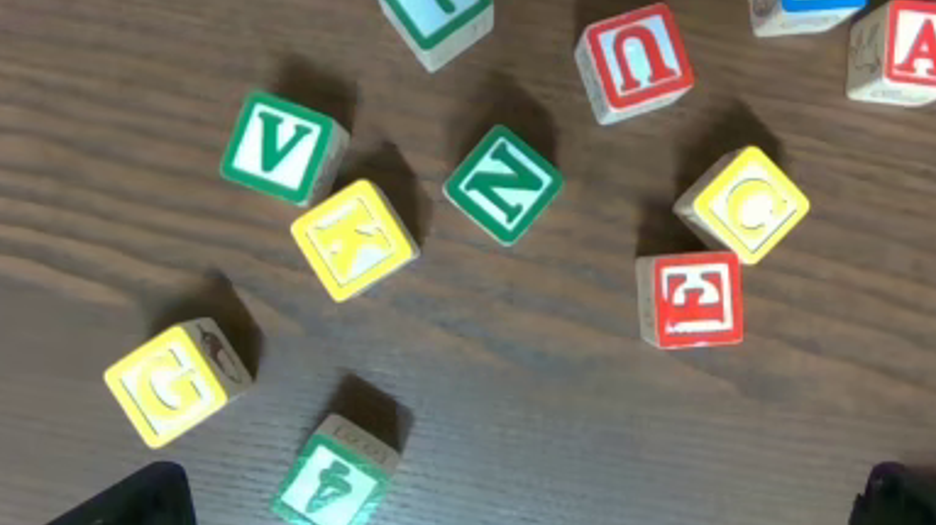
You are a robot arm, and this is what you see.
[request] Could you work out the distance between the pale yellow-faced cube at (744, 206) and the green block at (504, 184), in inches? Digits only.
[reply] 3.1
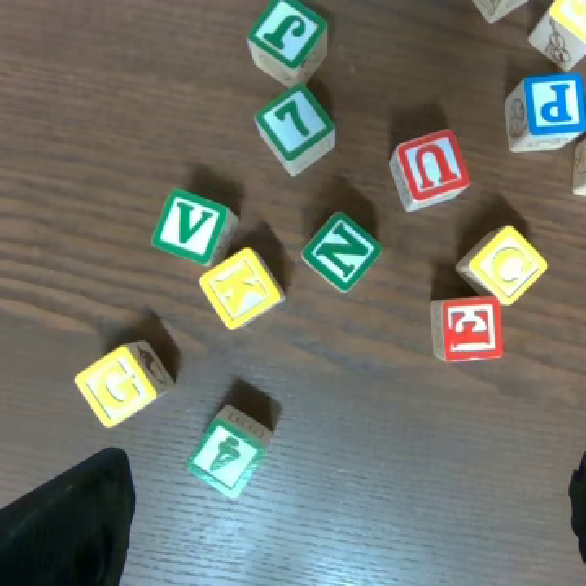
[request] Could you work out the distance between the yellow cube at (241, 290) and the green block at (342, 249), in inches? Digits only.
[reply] 2.1
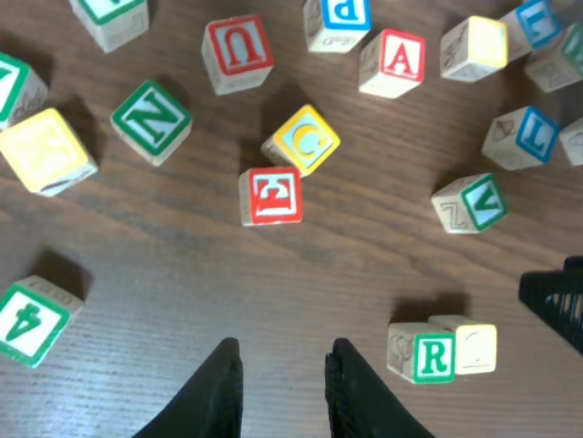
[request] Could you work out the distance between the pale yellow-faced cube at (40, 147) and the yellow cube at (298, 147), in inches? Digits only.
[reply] 5.0
